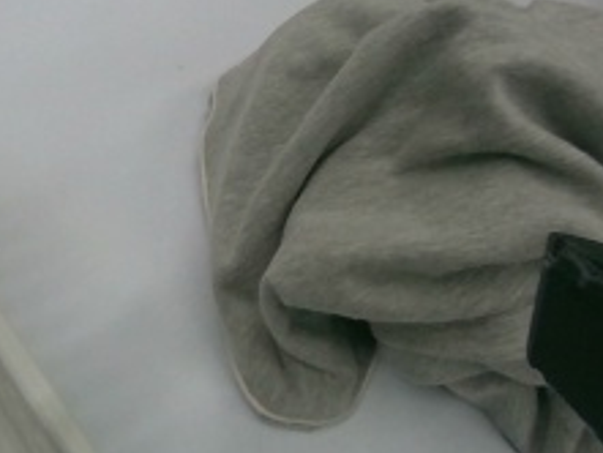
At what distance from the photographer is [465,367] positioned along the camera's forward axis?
0.630 ft

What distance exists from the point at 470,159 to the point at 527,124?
1.9 cm

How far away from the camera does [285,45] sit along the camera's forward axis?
9.18 inches

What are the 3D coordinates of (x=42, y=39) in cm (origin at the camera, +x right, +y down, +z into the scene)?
(-14.4, -10.5, 31.1)

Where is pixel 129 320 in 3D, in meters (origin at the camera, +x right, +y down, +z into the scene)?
(-0.067, 0.037, 0.224)

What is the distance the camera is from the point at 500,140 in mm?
165

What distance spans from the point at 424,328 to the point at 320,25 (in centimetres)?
11.9

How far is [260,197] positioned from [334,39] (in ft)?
0.222

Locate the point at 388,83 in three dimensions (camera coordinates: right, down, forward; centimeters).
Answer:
(2.6, -4.5, 19.0)

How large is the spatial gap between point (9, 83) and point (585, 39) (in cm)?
25.6

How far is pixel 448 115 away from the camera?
17.8 cm

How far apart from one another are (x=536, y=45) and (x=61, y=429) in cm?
15.1

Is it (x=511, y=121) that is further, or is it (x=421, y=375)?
(x=421, y=375)

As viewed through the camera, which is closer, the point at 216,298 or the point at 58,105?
the point at 216,298

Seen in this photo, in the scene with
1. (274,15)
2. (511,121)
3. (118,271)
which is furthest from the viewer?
(274,15)

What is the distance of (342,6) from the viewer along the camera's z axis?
227mm

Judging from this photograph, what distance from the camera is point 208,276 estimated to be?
0.243 metres

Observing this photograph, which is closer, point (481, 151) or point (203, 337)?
point (481, 151)

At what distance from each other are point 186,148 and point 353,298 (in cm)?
14.5

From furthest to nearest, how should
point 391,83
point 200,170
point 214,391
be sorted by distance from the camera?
point 200,170 > point 214,391 > point 391,83

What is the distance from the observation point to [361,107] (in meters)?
0.192

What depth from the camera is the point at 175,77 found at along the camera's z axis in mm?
311

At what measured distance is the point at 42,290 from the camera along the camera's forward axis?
0.224 m
